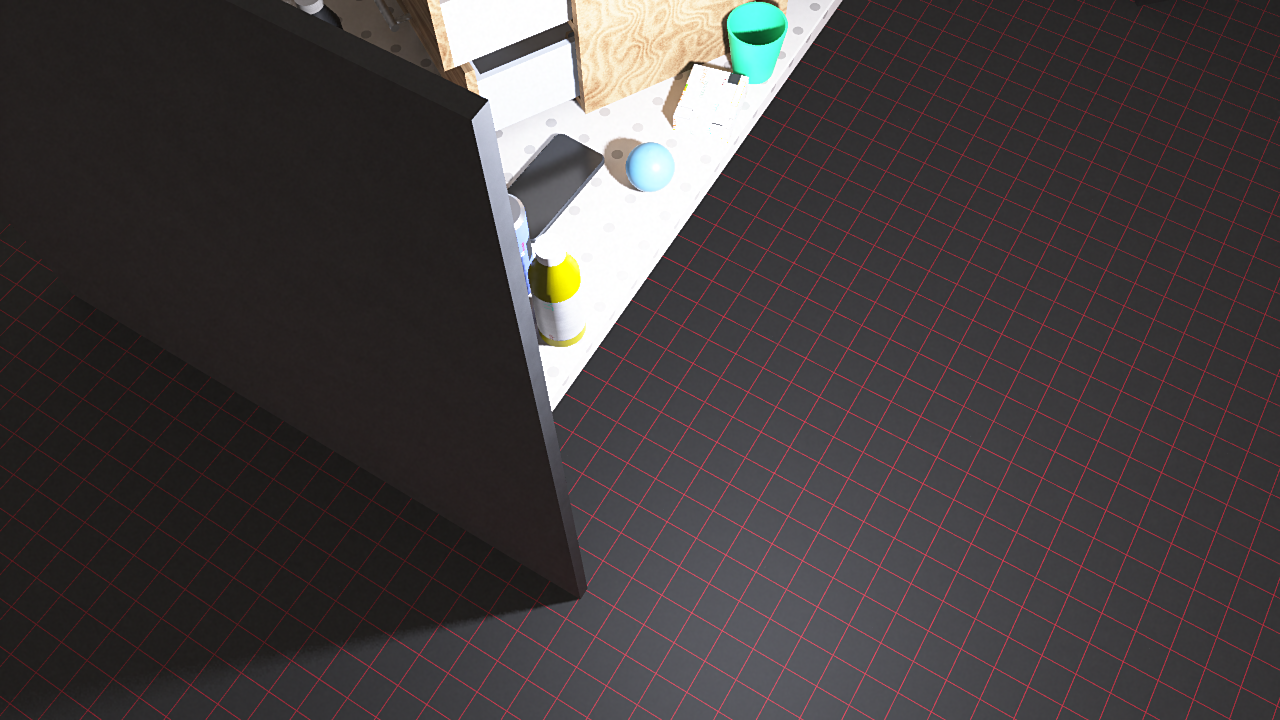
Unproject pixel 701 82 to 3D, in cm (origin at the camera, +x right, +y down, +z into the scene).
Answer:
(7.3, -33.1, 135.6)

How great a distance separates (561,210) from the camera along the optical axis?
4.261 ft

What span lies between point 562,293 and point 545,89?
0.325 m

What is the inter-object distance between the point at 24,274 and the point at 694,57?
1.354m

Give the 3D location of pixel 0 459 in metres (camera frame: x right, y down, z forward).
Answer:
(-1.051, 0.164, 1.868)

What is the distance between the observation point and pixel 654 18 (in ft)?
4.246

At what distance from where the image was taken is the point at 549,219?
1.292 m

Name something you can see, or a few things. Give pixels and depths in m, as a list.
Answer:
- ball (650, 167): 1.271 m
- cup (756, 31): 1.382 m

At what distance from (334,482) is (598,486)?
42.8 cm

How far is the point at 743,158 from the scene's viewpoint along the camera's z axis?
83.82 inches

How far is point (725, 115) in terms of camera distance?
1.332 metres

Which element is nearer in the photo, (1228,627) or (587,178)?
(587,178)

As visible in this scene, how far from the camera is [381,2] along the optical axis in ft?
4.471

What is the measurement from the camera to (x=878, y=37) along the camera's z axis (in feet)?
7.424

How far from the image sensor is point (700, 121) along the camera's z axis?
4.360 ft

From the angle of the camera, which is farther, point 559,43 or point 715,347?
point 715,347

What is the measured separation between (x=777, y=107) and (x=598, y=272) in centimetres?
104.3

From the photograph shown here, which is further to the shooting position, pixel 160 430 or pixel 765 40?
pixel 160 430
